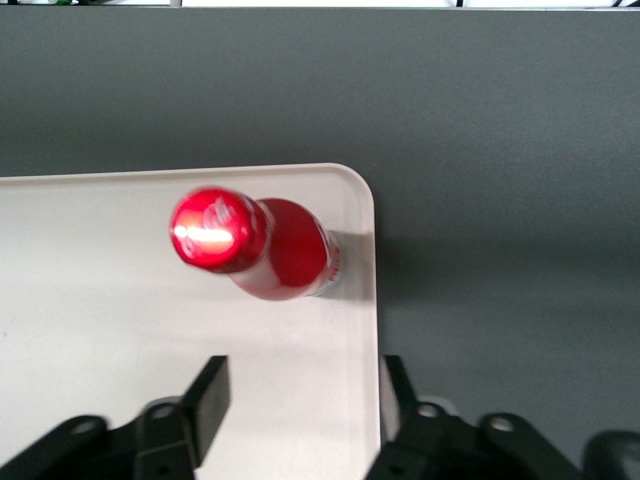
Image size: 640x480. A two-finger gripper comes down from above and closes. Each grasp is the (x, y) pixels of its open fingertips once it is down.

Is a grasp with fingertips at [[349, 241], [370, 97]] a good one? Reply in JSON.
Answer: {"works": false, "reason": "misses"}

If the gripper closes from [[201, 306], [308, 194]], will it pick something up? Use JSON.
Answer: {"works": true}

